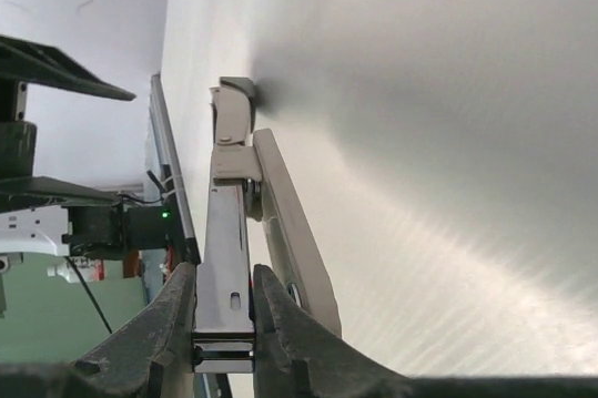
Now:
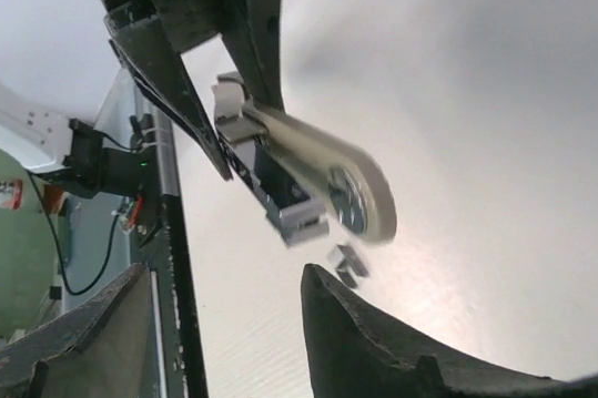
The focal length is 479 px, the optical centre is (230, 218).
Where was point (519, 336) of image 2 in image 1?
[431, 333]
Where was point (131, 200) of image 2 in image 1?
[165, 251]
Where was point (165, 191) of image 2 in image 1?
[187, 235]
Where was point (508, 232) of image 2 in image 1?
[397, 208]
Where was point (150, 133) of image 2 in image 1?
[168, 182]
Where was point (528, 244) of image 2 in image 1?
[415, 217]
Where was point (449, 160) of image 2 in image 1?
[341, 140]
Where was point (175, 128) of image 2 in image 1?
[183, 172]
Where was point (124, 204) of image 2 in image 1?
[165, 256]
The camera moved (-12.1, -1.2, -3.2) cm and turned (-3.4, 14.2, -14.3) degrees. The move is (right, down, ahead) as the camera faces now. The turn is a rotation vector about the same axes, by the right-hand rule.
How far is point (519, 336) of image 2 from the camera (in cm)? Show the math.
Match in image 1: (431, 333)
Lens distortion: small
Without the rotation = (431, 333) rotated by (3.4, -14.2, 14.3) degrees = (274, 326)
Disparity in x = 274 − 519 = -245 px
Pixels from centre = 274 − 230 = 44 px
Depth = (focal length × move right − pixels from centre × move ahead) ÷ disparity = (479 × (-12.1) − 44 × (-3.2)) ÷ (-245) = (-5795.9 − (-140.8)) ÷ (-245) = -5655.1 ÷ (-245) = 23.1 cm
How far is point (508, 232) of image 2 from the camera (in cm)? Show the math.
Match in image 1: (397, 208)
Lens distortion: small
Without the rotation = (397, 208) rotated by (3.4, -14.2, 14.3) degrees = (274, 206)
Disparity in x = 274 − 508 = -234 px
Pixels from centre = 274 − 230 = 44 px
Depth = (focal length × move right − pixels from centre × move ahead) ÷ disparity = (479 × (-12.1) − 44 × (-3.2)) ÷ (-234) = (-5795.9 − (-140.8)) ÷ (-234) = -5655.1 ÷ (-234) = 24.2 cm
